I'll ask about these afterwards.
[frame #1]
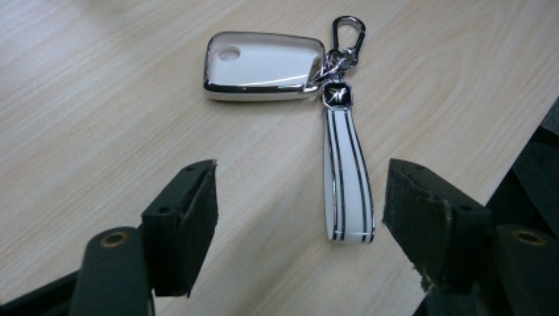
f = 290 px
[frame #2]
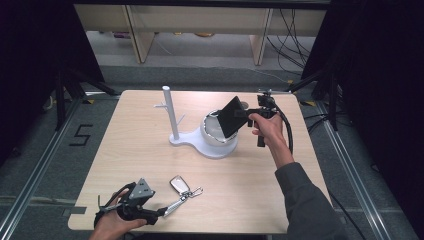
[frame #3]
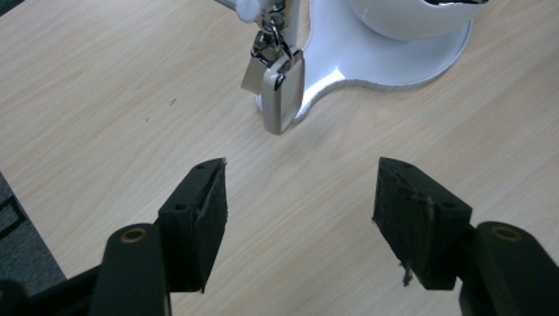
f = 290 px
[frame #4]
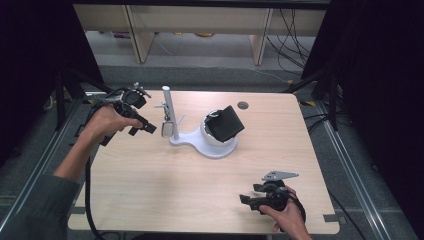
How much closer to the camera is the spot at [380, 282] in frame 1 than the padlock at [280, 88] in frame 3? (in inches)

1.8 in.

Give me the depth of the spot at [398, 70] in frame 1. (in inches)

7.0 in.

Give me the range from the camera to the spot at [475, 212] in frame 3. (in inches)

11.1 in.

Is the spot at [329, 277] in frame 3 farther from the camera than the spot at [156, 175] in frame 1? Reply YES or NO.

YES.

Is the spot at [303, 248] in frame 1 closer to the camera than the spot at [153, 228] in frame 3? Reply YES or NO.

NO.

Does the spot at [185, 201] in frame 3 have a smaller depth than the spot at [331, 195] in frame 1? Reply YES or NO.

YES.

